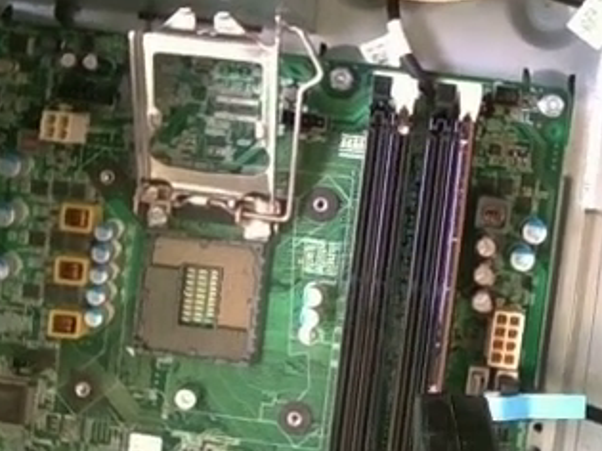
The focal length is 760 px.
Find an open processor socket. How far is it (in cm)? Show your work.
Position in the image: (211, 293)
Edge pixels: (141, 291), (259, 304)
Span in the image = √((259 - 141)² + (304 - 291)²) = 119 px
True span ≈ 4.1 cm
Distance = focal length · true span / span in the image = 760 · 4.1 / 119 = 26.2 cm
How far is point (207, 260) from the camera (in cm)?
26.0
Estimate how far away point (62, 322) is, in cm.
25.9
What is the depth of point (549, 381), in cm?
27.2
